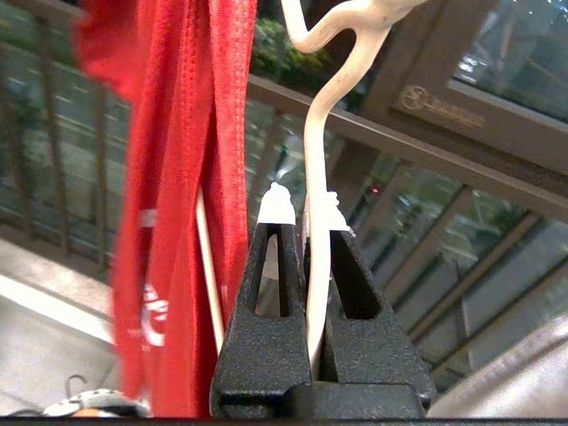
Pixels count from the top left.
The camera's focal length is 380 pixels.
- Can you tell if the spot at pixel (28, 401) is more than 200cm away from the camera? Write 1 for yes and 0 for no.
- 0
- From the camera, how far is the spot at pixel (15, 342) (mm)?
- Roughly 1316mm
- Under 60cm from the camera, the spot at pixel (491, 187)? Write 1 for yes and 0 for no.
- 0
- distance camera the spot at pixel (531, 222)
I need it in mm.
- Roughly 788mm
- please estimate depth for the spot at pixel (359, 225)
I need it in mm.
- Roughly 904mm
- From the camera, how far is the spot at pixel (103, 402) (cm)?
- Roughly 93.9cm
